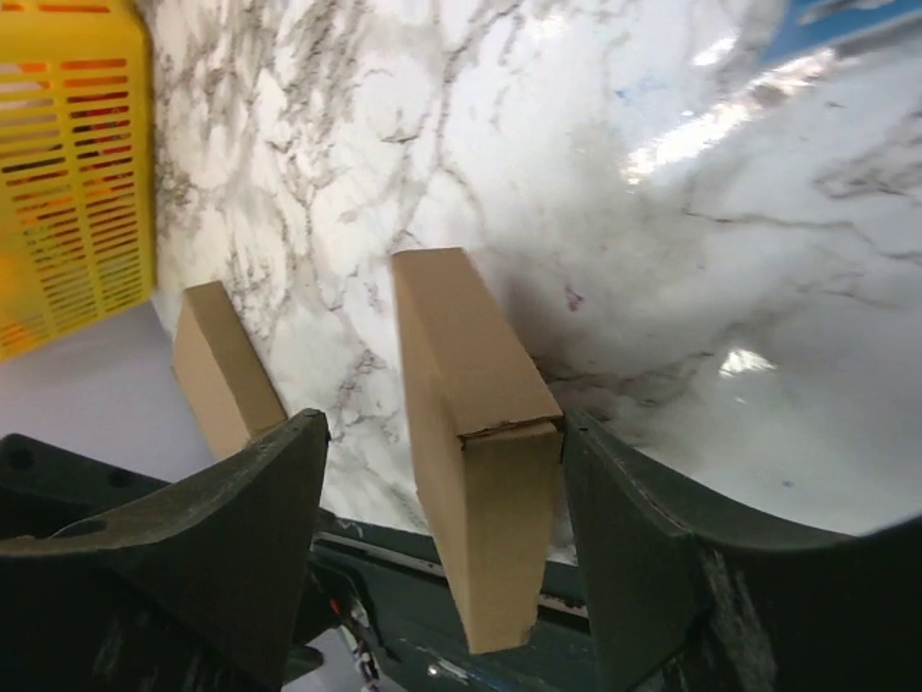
Can you tell which is nearer the fingertips, the basket at (75, 61) or the cardboard at (484, 414)?
cardboard
